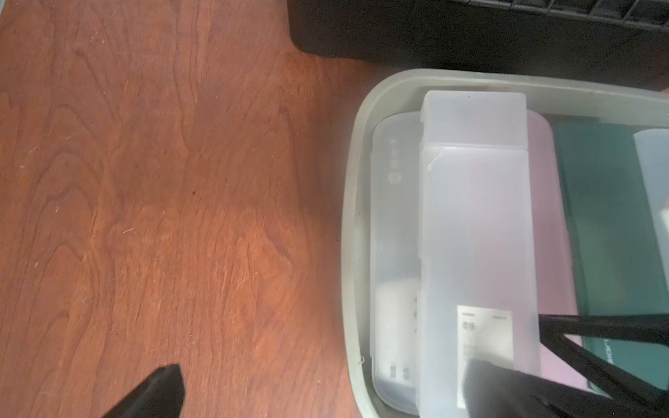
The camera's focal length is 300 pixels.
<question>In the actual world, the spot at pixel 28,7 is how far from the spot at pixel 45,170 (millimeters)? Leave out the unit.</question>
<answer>161</answer>
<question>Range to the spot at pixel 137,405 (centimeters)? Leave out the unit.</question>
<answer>7.3</answer>
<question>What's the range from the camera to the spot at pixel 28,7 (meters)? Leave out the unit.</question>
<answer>0.281</answer>
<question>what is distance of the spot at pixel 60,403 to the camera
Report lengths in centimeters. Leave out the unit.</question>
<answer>22.2</answer>
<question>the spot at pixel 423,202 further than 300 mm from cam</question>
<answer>nope</answer>
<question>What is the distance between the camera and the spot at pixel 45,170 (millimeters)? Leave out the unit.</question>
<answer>253</answer>
